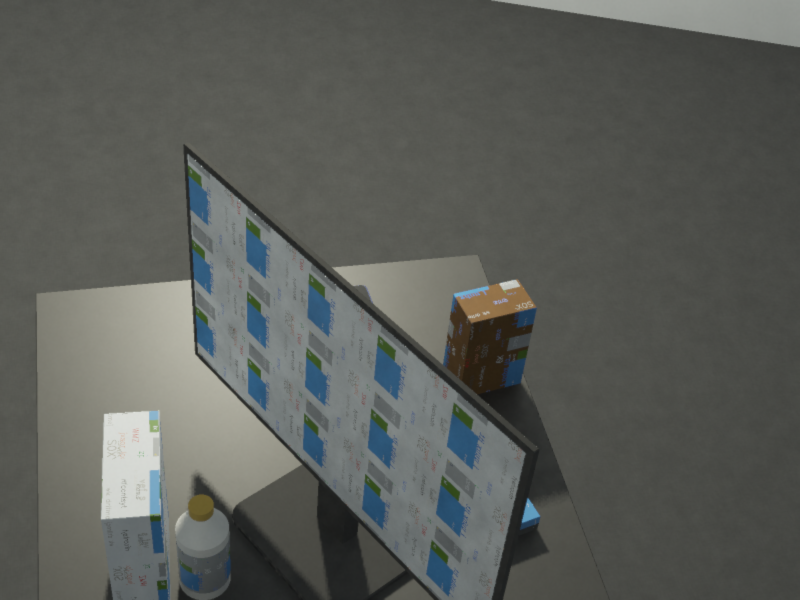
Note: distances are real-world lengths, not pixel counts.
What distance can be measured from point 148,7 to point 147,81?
0.411 metres

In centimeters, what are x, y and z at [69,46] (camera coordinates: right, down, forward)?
(-99.6, -76.4, 372.0)

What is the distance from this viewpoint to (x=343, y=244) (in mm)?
3170

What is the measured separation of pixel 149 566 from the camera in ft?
4.699

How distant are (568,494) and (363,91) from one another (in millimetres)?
2177

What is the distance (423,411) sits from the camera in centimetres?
128.2

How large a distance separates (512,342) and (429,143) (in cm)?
180.5

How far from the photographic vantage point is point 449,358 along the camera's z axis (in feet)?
5.977

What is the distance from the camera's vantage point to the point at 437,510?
135.0cm

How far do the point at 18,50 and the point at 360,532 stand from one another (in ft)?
8.375

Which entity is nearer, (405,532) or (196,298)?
(405,532)

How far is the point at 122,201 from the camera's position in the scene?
322.5cm

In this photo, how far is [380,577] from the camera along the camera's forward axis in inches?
62.18

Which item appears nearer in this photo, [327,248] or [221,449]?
[221,449]

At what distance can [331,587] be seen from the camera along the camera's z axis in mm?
1563

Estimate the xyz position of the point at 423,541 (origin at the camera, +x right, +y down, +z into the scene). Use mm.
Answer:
(27, 275, 1408)

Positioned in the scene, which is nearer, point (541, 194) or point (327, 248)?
point (327, 248)
